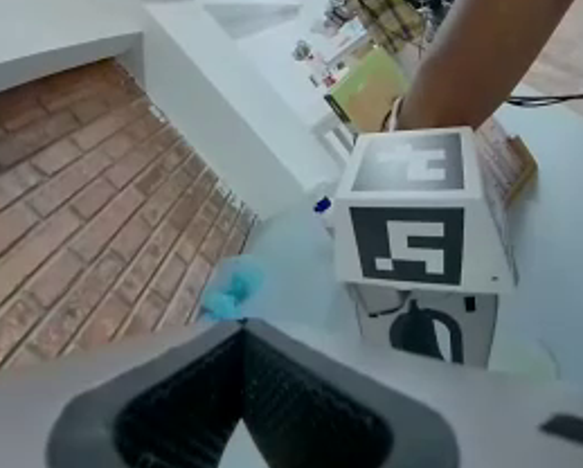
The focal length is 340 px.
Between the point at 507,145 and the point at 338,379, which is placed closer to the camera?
the point at 338,379

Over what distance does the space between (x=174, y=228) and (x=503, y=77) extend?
0.728 metres

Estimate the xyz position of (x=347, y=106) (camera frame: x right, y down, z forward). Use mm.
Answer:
(103, -220, 568)

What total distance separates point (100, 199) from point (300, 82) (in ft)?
4.490

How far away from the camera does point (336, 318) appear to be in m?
0.526

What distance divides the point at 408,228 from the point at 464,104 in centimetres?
10.6

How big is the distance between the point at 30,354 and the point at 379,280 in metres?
0.509

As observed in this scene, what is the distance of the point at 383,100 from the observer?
0.594m

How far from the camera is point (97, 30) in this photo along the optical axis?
0.612m

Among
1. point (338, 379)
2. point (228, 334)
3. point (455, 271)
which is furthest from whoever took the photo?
point (455, 271)

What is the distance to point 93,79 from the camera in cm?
71.5

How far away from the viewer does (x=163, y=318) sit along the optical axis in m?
0.654

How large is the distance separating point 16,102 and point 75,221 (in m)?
0.280

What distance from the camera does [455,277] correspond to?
0.164 metres

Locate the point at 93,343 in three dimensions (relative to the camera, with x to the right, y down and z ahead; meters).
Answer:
(-0.319, 0.195, 0.510)

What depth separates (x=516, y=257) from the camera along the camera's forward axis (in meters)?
0.389

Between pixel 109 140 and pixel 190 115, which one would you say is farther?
pixel 190 115

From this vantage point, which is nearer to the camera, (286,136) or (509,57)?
(509,57)

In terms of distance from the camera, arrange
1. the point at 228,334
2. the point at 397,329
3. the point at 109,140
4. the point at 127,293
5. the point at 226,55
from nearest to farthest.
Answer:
the point at 228,334, the point at 397,329, the point at 127,293, the point at 109,140, the point at 226,55

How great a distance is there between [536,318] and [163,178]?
0.785 m

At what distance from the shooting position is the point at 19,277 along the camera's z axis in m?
0.438

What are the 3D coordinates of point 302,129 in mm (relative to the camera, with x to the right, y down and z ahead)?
(46, -375, 1189)

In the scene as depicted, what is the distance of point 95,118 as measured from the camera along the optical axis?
26.89 inches
